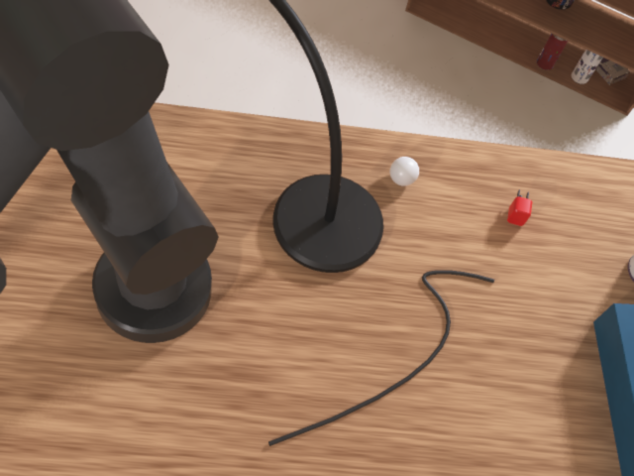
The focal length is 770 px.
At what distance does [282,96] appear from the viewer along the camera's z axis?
2167 millimetres

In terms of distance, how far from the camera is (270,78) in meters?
2.193

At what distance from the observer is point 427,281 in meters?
0.999

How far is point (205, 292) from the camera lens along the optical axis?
3.013 ft

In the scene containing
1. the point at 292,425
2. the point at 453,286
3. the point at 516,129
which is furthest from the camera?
the point at 516,129

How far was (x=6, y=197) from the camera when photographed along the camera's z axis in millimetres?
565

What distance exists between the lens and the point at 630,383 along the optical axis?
35.54 inches

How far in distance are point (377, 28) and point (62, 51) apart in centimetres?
197.6

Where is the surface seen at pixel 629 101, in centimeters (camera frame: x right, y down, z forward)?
(93.4, -40.7, 231.5)

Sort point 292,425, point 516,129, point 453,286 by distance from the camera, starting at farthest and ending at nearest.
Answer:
point 516,129 → point 453,286 → point 292,425

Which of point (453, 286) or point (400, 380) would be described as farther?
point (453, 286)

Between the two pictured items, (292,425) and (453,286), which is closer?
(292,425)

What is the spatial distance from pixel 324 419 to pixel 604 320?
0.377m

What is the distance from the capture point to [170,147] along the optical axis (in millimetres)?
1056

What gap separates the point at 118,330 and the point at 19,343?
114 mm

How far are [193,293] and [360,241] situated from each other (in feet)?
0.743

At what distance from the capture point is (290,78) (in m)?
2.203

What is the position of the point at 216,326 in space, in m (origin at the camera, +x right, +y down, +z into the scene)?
(-0.121, 0.107, 0.936)

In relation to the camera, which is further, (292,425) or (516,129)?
(516,129)

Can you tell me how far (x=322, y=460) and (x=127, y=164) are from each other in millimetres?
424

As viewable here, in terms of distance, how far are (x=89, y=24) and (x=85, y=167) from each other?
16.9cm

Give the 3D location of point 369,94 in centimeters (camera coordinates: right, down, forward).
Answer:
(14.8, -40.9, 221.0)

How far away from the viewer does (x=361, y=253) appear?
3.251ft
